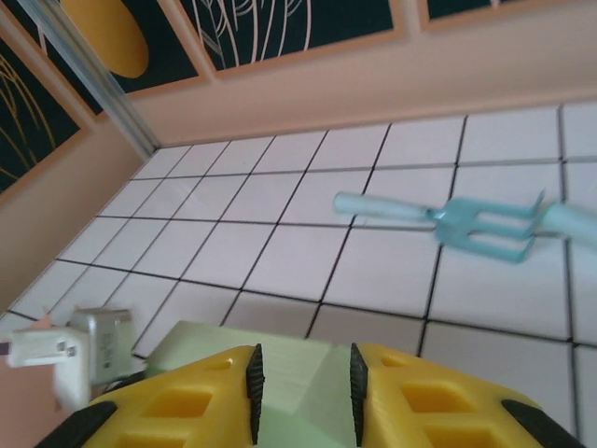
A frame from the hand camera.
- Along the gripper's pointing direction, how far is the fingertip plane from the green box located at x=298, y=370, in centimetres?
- 5.6 centimetres
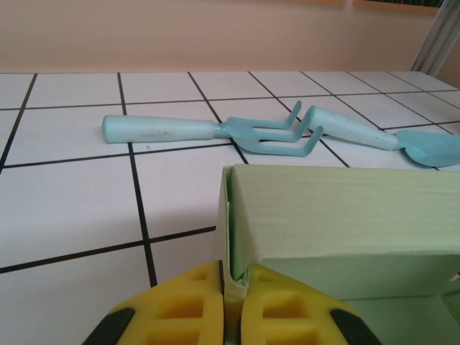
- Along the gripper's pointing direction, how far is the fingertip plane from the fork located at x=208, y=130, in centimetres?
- 19.6 centimetres
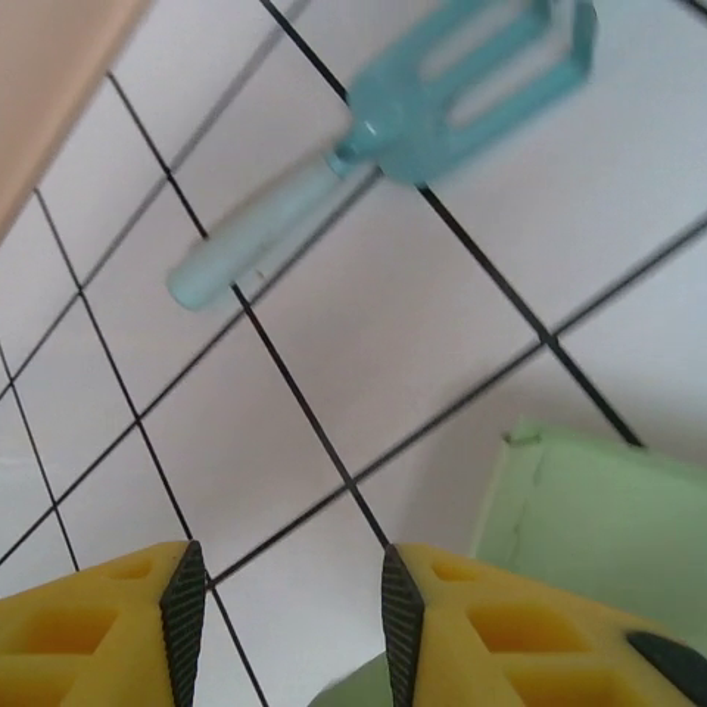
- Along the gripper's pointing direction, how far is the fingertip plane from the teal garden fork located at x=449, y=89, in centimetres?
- 18.3 centimetres
